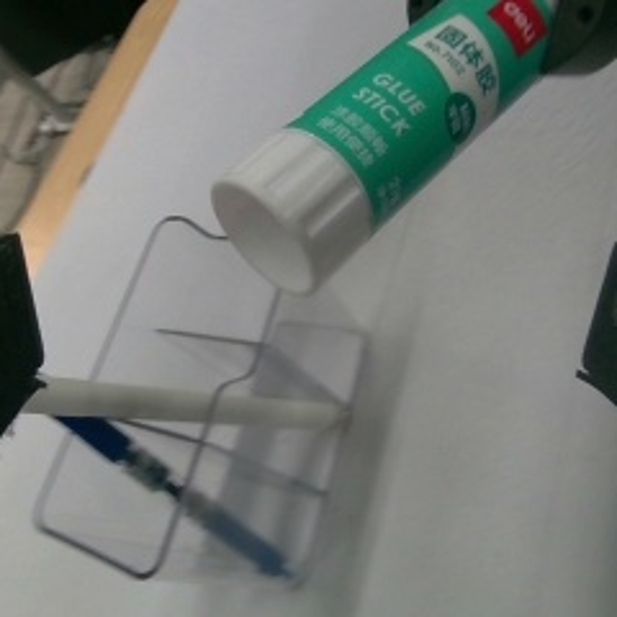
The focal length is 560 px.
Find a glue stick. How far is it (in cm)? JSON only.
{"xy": [304, 201], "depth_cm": 8.8}
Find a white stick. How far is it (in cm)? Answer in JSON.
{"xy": [73, 397], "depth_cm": 18.6}
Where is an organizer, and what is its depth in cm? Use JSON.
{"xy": [194, 304], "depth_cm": 25.7}
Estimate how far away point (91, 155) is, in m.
0.535
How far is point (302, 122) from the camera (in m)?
0.095
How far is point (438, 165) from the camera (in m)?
0.102
